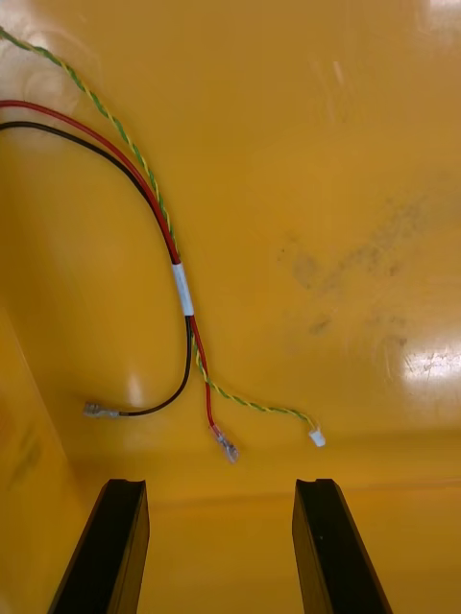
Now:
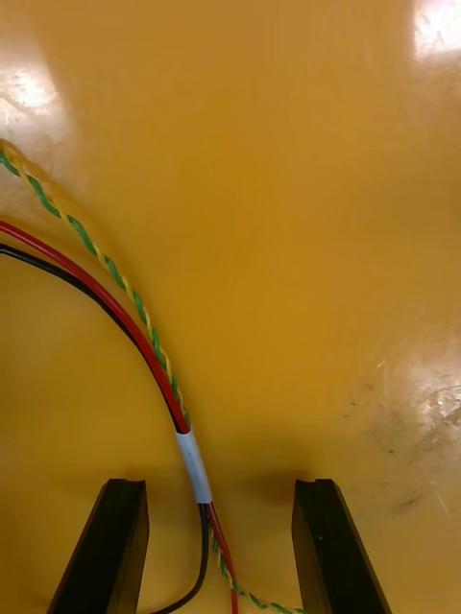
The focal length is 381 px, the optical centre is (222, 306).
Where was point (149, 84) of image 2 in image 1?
[161, 36]
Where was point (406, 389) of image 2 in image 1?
[316, 242]
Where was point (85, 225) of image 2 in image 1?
[121, 124]
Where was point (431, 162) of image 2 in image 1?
[326, 90]
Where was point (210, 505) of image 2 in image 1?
[192, 317]
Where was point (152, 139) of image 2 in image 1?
[162, 70]
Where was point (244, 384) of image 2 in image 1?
[215, 233]
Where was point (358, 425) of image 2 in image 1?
[287, 266]
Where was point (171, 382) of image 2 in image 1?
[169, 230]
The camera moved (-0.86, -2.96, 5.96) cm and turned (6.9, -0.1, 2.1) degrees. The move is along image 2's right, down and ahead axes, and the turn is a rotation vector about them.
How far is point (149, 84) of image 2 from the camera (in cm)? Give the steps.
In image 1: (161, 36)
Lens distortion: too large to triangulate
Estimated depth ≈ 7.0 cm
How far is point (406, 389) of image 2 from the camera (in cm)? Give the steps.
In image 1: (316, 242)
Lens distortion: small
Corrected for the turn = (316, 242) rotated by (-6.9, 0.1, -2.1) degrees = (314, 285)
Disparity in y = 285 − 389 = -104 px
Pixels from centre = 285 − 306 = -21 px
Depth = (focal length × move down − pixels from centre × move ahead) / disparity = (381 × (-2.96) − (-21) × 5.96) / (-104) = (-1127.76 − (-125.16)) / (-104) = -1002.6 / (-104) = 9.6 cm
